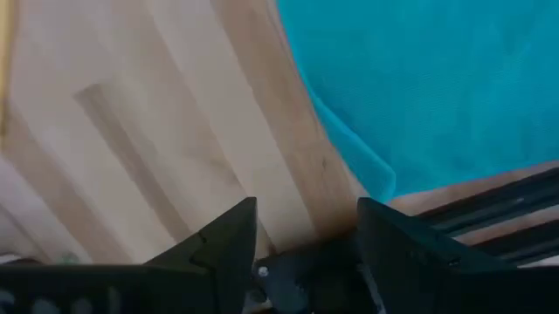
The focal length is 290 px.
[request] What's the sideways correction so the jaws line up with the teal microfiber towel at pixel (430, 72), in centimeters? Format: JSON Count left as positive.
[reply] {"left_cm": -10.0}
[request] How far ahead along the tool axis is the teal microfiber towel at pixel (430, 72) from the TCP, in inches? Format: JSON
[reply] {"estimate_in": 4.9}
